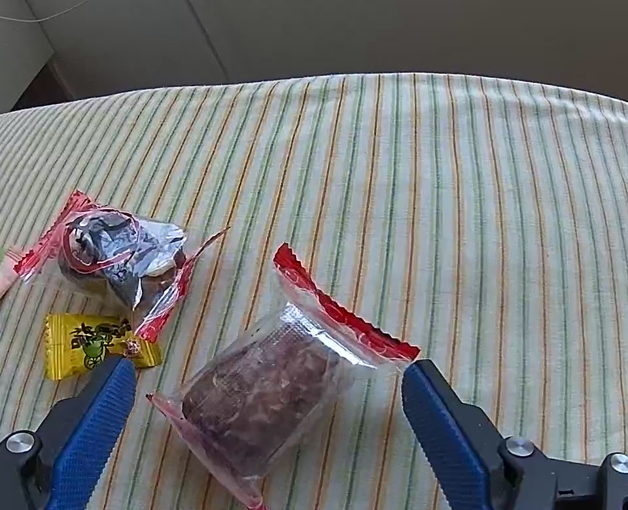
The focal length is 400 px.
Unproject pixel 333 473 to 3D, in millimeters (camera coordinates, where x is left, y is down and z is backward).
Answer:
(-8, 70, -116)

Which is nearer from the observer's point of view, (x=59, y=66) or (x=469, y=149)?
(x=469, y=149)

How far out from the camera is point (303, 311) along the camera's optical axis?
0.11 meters

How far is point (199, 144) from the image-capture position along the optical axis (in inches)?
7.57

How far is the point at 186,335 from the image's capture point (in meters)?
0.14

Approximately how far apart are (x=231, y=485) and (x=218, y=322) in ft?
0.21

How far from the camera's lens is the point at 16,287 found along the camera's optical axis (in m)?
0.16

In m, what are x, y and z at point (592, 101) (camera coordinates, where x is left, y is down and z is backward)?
(-0.163, -0.086, -0.179)

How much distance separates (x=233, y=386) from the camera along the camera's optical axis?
103 millimetres

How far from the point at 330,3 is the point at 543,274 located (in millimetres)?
470

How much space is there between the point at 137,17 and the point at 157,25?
35 millimetres

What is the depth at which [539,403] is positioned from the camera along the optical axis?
119mm

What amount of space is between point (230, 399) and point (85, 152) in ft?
0.58

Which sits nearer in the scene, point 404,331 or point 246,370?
point 246,370

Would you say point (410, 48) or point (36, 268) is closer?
point (36, 268)

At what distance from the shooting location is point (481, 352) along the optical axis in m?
0.13

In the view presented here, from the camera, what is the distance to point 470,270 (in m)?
0.15

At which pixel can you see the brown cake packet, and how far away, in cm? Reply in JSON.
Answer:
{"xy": [269, 399], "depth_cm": 10.1}
